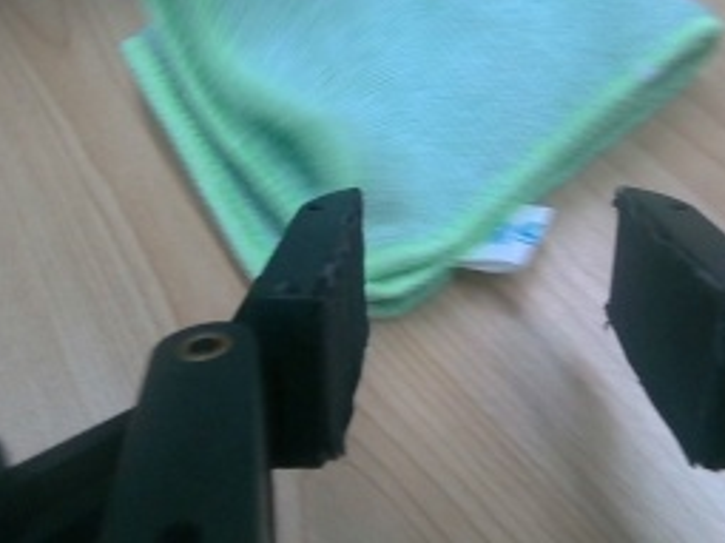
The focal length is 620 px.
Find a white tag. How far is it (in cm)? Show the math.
Position in the image: (501, 254)
Edges: (482, 272), (550, 211)
Apparent span = √((550 - 482)² + (272 - 211)²) = 91 px
Real span ≈ 2.3 cm
Depth = focal length · real span / apparent span = 620 · 2.3 / 91 = 15.7 cm
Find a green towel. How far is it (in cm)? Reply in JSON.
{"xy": [405, 46], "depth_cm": 17.6}
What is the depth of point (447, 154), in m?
0.160
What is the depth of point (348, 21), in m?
0.183
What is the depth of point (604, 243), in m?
0.152
